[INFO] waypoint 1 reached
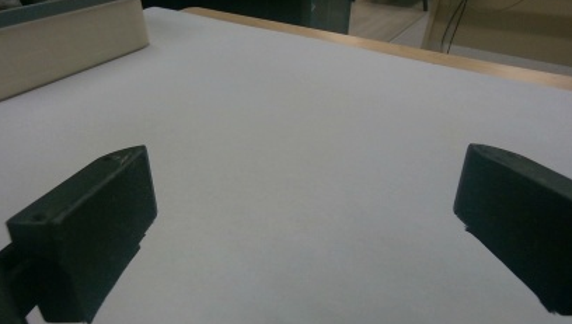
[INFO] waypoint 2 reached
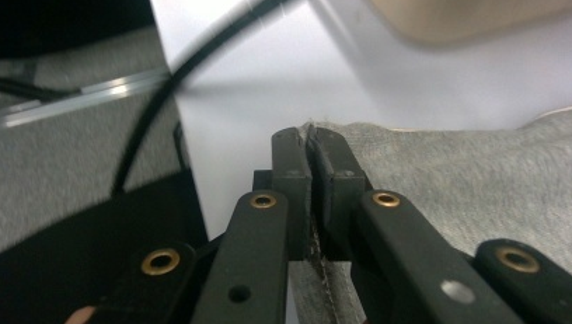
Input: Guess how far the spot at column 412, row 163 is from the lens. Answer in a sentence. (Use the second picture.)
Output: That's 14.3 cm.
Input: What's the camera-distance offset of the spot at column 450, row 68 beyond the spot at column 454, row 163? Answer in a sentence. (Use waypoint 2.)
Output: The spot at column 450, row 68 is farther by 4.1 cm.
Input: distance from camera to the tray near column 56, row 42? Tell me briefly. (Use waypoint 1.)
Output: Somewhere near 37.8 cm.
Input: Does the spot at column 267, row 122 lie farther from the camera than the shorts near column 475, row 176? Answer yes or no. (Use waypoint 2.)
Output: Yes.
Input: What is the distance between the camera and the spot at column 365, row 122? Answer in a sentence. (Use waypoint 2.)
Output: It's 16.1 cm away.
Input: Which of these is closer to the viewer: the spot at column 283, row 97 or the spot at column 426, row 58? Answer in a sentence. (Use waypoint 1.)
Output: The spot at column 283, row 97 is closer.
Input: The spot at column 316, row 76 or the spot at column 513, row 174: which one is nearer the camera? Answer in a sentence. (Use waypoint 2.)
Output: The nearer one is the spot at column 513, row 174.
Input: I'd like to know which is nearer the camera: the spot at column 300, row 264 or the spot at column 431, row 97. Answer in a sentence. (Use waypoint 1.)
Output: It's the spot at column 300, row 264.
